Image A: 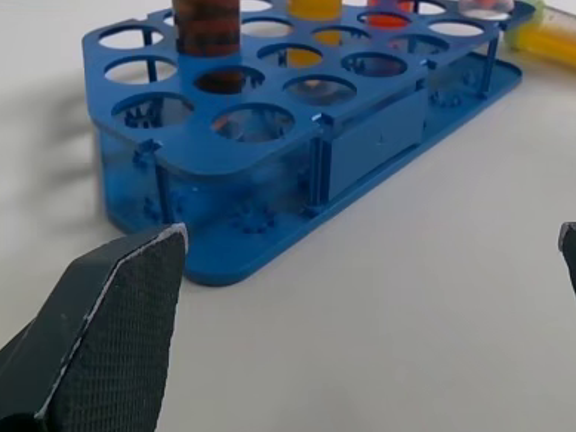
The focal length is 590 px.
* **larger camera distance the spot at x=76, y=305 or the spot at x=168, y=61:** The spot at x=168, y=61
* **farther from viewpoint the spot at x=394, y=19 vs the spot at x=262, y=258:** The spot at x=394, y=19
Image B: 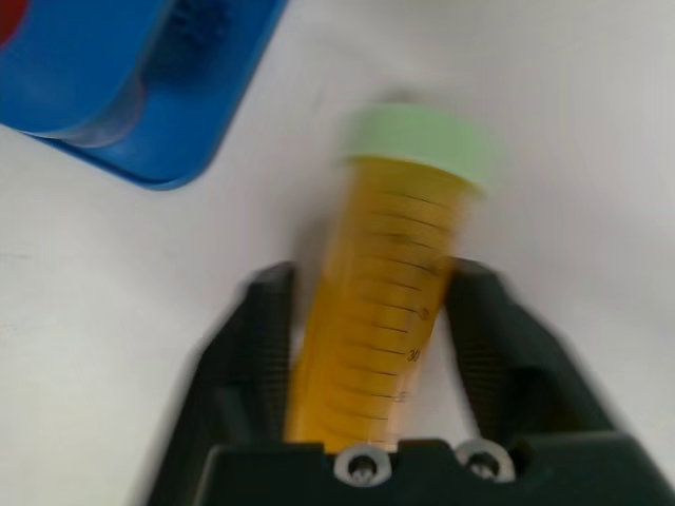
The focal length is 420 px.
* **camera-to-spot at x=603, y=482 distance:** 5.1 centimeters
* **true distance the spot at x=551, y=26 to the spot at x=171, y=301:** 13.2 centimeters
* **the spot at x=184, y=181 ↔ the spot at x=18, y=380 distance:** 7.6 centimeters
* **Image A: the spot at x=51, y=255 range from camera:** 21.6 centimeters
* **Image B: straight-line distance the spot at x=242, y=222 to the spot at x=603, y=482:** 9.7 centimeters
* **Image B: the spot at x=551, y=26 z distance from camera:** 11.6 centimeters
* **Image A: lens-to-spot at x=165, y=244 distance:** 9.7 centimeters
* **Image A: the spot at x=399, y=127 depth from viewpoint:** 24.9 centimeters
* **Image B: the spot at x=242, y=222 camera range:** 11.8 centimeters
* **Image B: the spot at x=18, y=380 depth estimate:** 12.0 centimeters
